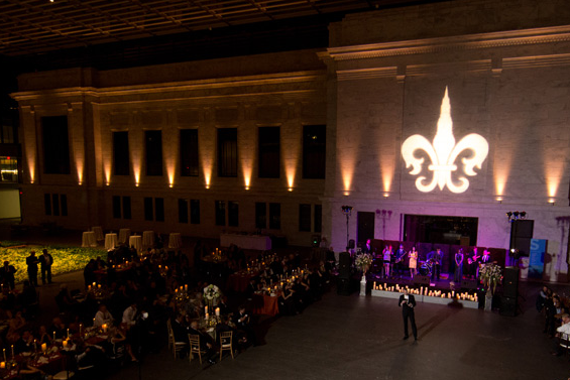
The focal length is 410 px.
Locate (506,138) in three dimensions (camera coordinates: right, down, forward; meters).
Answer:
(10.09, -2.30, 17.86)

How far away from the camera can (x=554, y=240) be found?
55.3ft

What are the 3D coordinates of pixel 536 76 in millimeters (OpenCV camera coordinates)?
(11013, -4942, 17358)

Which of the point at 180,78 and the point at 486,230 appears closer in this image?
the point at 486,230

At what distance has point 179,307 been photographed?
1214cm

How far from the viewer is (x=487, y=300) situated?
13.7 meters

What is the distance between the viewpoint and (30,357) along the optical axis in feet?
29.1

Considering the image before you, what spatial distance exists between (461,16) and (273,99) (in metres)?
11.7

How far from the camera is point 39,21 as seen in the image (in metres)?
24.9

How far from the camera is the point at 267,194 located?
26.6 meters

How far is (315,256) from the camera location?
2116 cm

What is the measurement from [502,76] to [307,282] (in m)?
12.7

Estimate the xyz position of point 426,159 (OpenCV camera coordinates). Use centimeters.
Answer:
(691, -142, 1948)

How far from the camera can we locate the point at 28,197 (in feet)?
114

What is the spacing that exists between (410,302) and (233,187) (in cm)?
1844

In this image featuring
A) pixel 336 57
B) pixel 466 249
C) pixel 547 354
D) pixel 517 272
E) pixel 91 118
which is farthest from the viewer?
pixel 91 118

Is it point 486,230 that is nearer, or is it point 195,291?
point 195,291

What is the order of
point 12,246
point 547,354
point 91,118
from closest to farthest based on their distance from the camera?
point 547,354
point 12,246
point 91,118

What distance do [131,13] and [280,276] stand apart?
16.6 m

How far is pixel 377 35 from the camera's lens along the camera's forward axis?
2026cm

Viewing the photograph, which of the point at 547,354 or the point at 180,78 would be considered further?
the point at 180,78

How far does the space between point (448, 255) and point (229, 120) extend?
16407mm

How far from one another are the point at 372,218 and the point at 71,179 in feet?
78.2
